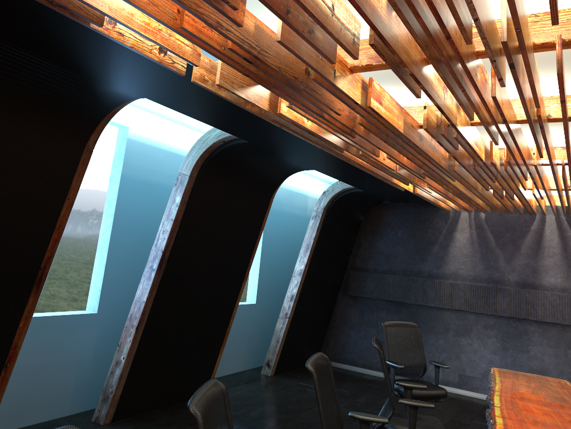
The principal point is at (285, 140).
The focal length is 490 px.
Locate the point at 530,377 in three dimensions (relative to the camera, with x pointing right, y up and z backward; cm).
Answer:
(281, -271, -562)

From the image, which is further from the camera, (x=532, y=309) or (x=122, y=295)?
(x=532, y=309)

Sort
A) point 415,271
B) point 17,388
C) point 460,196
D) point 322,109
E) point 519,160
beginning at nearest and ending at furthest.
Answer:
1. point 322,109
2. point 519,160
3. point 17,388
4. point 460,196
5. point 415,271

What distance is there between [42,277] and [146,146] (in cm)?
250

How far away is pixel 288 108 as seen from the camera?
11.3ft

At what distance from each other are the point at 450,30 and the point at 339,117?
1535 millimetres

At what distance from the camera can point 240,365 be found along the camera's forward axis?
7961mm

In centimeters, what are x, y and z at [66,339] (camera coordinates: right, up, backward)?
(-238, -215, -531)

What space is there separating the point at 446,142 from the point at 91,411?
4.83 meters

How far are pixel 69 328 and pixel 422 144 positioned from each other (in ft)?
13.9

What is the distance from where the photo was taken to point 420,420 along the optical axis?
14.5 ft

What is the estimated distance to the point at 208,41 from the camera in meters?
2.46

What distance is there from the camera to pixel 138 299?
530cm

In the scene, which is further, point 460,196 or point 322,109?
point 460,196

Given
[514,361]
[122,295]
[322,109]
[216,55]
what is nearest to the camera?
[216,55]

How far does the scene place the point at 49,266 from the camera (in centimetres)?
420

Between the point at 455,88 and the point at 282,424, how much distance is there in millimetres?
4688

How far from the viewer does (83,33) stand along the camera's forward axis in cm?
282

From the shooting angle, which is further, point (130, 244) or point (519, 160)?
point (130, 244)

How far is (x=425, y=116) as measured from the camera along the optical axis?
361 cm

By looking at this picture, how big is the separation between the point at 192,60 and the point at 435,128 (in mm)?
2035

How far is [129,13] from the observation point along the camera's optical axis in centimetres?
238

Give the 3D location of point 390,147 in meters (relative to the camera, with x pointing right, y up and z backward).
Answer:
(0.98, -0.06, -4.57)
